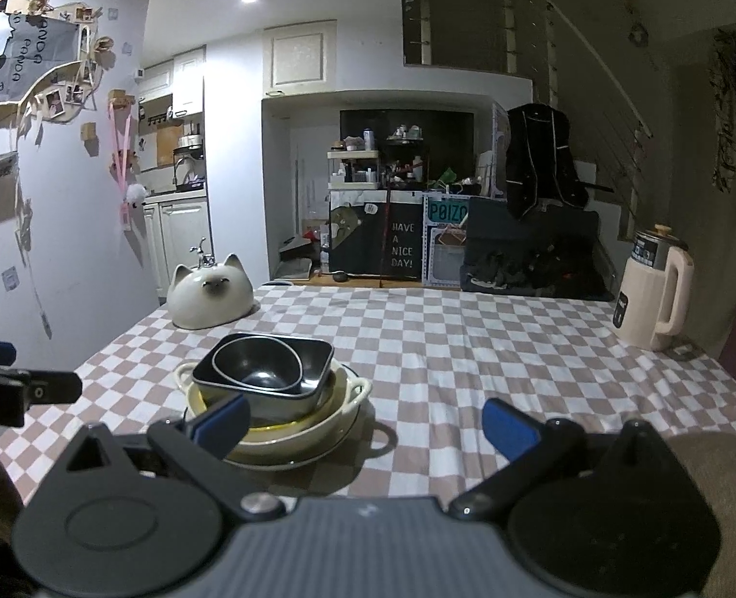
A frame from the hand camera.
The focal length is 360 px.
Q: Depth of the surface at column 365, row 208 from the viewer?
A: about 2.20 meters
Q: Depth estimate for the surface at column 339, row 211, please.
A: about 2.24 meters
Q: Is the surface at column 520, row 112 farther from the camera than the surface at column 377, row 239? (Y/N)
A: N
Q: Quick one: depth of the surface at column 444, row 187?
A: about 2.12 meters
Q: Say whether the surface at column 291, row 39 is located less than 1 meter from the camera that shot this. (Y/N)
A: N
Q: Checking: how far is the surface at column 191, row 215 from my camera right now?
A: about 2.27 meters
